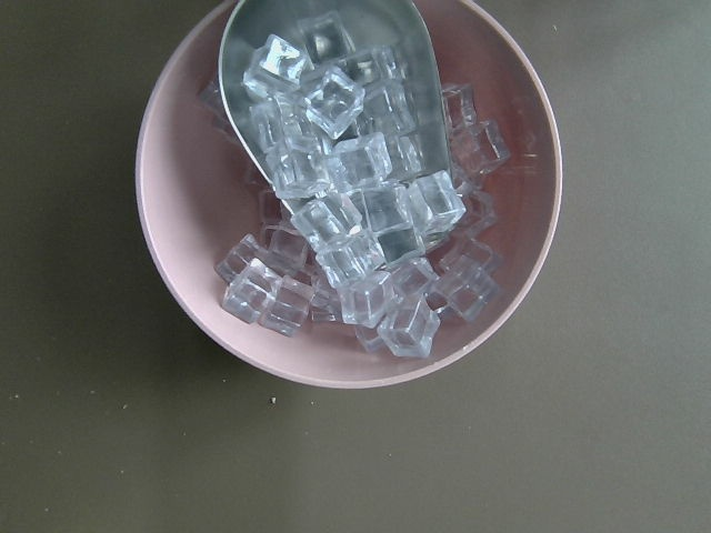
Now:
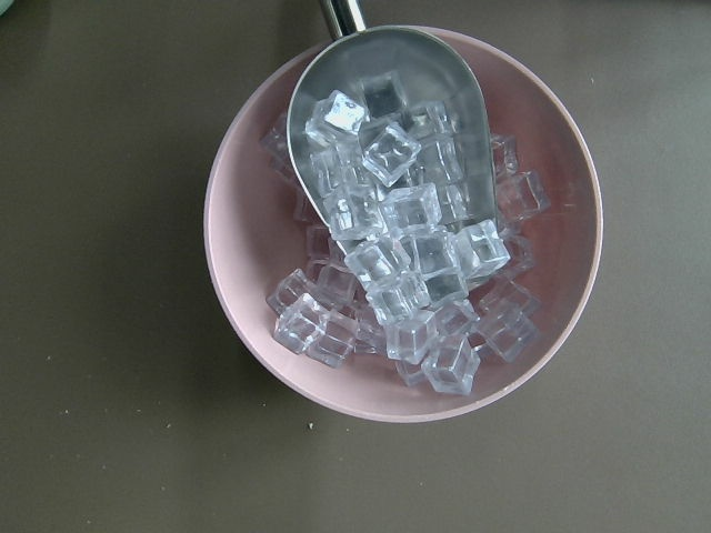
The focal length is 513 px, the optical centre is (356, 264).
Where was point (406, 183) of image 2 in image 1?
[353, 135]
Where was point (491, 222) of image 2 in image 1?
[446, 174]
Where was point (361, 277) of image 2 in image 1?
[310, 237]
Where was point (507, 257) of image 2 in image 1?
[462, 209]
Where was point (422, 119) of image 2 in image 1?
[368, 65]
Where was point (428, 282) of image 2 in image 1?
[381, 240]
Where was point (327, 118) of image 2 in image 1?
[264, 65]
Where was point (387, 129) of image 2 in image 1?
[329, 75]
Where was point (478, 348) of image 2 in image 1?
[440, 310]
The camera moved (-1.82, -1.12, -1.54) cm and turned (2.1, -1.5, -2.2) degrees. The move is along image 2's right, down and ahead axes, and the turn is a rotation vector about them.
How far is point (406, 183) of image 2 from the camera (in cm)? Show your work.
Match in image 1: (353, 135)
Lens distortion: small
With the camera's turn undone = (353, 135) rotated by (-2.1, 1.5, 2.2) degrees = (371, 155)
Parallax in x = 371 − 406 = -35 px
Pixels from centre = 371 − 356 = 15 px
Depth = (focal length × move right − pixels from centre × move ahead) ÷ parallax = (513 × (-1.82) − 15 × (-1.54)) ÷ (-35) = (-933.66 − (-23.1)) ÷ (-35) = -910.56 ÷ (-35) = 26.0 cm
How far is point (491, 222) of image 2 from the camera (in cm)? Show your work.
Match in image 1: (446, 174)
Lens distortion: small
With the camera's turn undone = (446, 174) rotated by (-2.1, 1.5, 2.2) degrees = (462, 197)
Parallax in x = 462 − 491 = -29 px
Pixels from centre = 462 − 356 = 106 px
Depth = (focal length × move right − pixels from centre × move ahead) ÷ parallax = (513 × (-1.82) − 106 × (-1.54)) ÷ (-29) = (-933.66 − (-163.24)) ÷ (-29) = -770.42 ÷ (-29) = 26.6 cm
